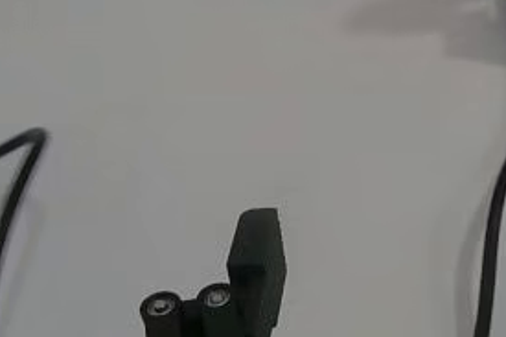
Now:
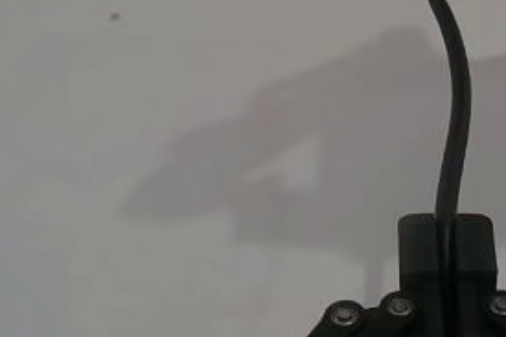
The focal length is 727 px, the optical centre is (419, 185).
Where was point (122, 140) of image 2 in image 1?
[229, 79]
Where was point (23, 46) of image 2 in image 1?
out of view
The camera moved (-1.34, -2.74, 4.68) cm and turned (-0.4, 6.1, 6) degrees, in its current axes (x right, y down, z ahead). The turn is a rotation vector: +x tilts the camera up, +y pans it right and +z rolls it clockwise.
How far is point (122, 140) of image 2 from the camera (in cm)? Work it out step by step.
In image 1: (229, 79)
Lens distortion: small
Without the rotation = (229, 79) rotated by (0.4, -6.1, -6) degrees = (133, 95)
Parallax in y = 95 - 140 = -45 px
Pixels from centre = 95 - 185 = -90 px
Depth = (focal length * move down - pixels from centre * move ahead) / parallax = (727 * (-2.74) - (-90) * 4.68) / (-45) = (-1991.98 - (-421.2)) / (-45) = -1570.78 / (-45) = 34.9 cm
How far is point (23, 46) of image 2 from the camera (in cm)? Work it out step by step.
In image 1: out of view, so can't triangulate
Depth by eye ~ 39.6 cm
